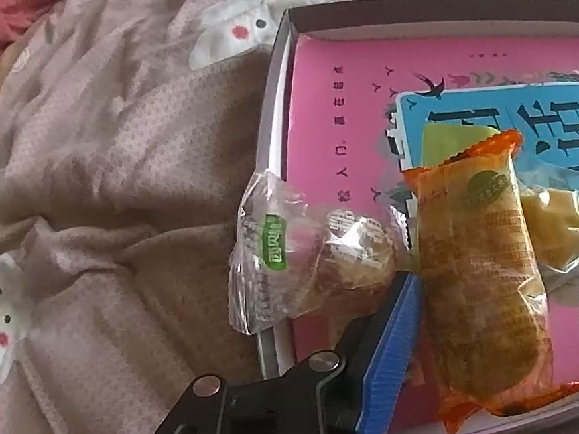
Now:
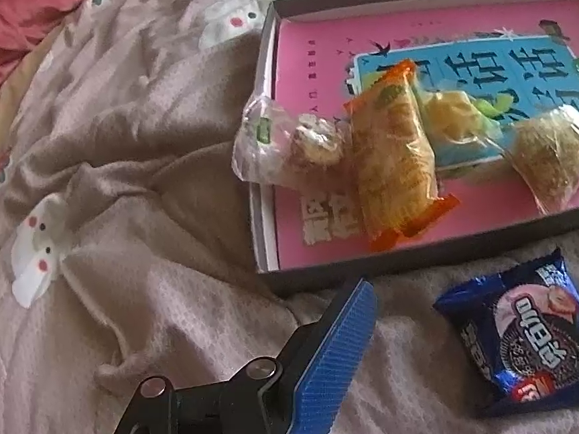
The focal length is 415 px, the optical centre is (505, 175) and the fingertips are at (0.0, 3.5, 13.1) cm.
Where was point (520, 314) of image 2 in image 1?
out of view
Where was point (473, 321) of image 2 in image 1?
out of view
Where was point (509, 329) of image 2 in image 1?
out of view
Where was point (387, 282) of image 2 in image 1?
out of view
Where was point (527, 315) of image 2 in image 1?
out of view
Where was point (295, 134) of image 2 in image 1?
[325, 250]
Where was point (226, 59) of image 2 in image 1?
[222, 86]
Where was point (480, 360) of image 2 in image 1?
out of view
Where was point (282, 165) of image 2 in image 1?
[304, 291]
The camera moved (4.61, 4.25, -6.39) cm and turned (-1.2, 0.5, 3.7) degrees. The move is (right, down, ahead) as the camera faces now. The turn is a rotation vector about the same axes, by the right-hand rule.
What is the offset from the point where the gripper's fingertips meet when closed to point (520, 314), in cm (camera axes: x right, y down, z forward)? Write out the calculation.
Match in image 1: out of view, so can't triangulate
Depth ~ 16.9 cm
Right of the camera ~ 0.6 cm
Down from the camera ~ 5.9 cm
Offset = (right, down, depth) - fingertips = (0.6, 5.9, 16.9) - (0.0, 3.5, 13.1) = (0.6, 2.4, 3.8) cm
Between the fingers? no
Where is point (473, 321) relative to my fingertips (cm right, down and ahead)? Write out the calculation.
Match in image 1: out of view, so can't triangulate
Depth ~ 17.0 cm
Right of the camera ~ -1.4 cm
Down from the camera ~ 6.3 cm
Offset = (right, down, depth) - fingertips = (-1.4, 6.3, 17.0) - (0.0, 3.5, 13.1) = (-1.4, 2.8, 3.9) cm
Between the fingers? no
